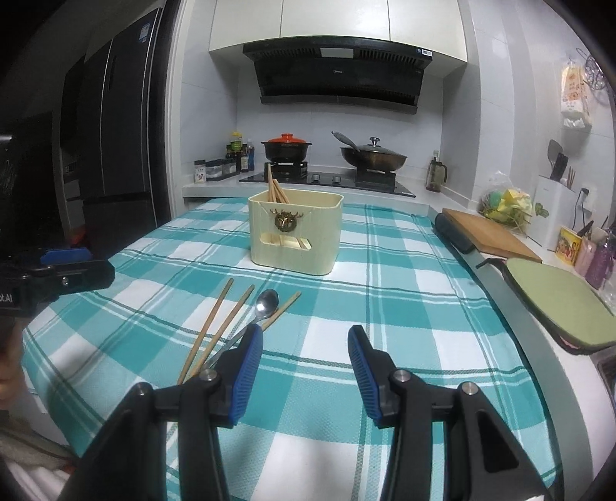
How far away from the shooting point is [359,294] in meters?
0.373

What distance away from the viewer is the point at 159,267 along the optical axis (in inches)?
16.60

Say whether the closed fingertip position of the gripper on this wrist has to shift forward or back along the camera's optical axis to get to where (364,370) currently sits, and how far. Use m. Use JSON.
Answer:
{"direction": "back", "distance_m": 0.039}

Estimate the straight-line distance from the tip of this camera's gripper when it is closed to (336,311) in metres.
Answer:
0.213

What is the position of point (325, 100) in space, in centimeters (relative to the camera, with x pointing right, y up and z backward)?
(11.9, 91.5, -106.3)

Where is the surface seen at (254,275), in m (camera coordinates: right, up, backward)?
(-0.087, -0.016, -0.408)

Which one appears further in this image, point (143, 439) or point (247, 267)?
point (247, 267)

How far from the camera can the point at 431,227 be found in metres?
0.711

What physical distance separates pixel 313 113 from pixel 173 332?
1.344 m

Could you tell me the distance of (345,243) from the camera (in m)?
0.548

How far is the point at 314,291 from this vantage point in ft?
1.232

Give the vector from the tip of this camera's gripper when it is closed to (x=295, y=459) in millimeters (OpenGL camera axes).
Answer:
(-9, -126, -22)

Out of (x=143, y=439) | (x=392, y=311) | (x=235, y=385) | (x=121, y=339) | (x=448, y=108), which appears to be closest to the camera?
(x=143, y=439)

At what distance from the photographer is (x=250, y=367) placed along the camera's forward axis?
9.5cm

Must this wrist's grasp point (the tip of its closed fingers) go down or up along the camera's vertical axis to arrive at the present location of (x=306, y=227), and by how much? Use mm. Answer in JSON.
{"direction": "up", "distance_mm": 100}

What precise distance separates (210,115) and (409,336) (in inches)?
50.08

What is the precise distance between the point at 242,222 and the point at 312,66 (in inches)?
36.95

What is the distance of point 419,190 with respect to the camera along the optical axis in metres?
1.067

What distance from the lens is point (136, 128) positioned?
0.750 m

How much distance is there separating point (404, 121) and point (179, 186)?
123.1 centimetres

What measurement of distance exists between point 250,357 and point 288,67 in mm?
1330

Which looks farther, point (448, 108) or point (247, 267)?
point (448, 108)

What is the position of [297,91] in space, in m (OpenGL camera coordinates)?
(-0.039, 0.954, -1.037)

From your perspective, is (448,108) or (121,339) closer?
(121,339)

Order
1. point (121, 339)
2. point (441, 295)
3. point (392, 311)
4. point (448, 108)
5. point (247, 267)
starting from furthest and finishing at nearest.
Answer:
point (448, 108), point (247, 267), point (441, 295), point (392, 311), point (121, 339)

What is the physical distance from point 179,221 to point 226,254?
1.071 ft

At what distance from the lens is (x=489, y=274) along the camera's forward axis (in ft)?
1.150
